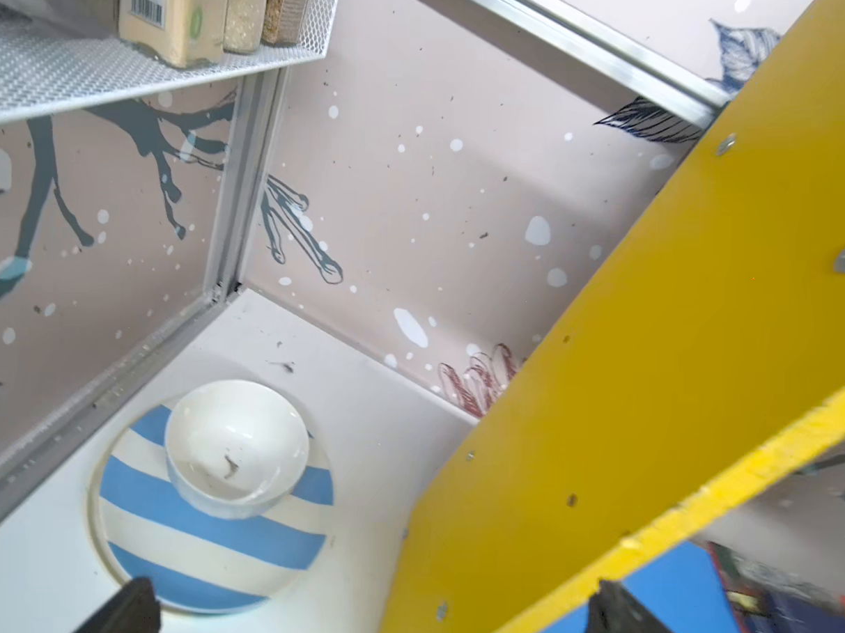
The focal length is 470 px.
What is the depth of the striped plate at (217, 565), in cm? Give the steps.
Actual span ≈ 20.0 cm
Edges: (90, 490), (325, 540)
Span in pixels = √((325 − 90)² + (540 − 490)²) = 240 px
Distance from the camera = focal length × actual span ÷ span in pixels = 470 × 20.0 ÷ 240 = 39.2 cm
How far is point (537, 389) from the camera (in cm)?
32.2
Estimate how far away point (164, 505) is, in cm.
40.0
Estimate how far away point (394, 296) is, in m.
0.635
